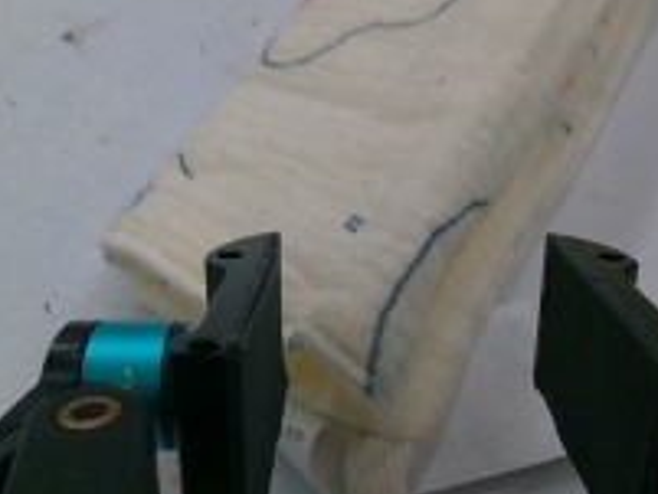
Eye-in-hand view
Range to the white tag at [502, 440] in centimeters?
12.4 centimetres.
Distance, point [191, 175] to the white tag at [502, 440] in centimeters?
7.4 centimetres.
I'd like to know the distance between point [358, 44] and point [47, 240]. (in centimeters)
8.2 centimetres.
Point [607, 469] and point [561, 335]: distance in centimeters?
1.9 centimetres.
I need to know: is point [607, 469] over 4 centimetres from the camera? Yes or no?
Yes.
How far is point [322, 125] to point [191, 214] in centimeters?
3.2 centimetres.
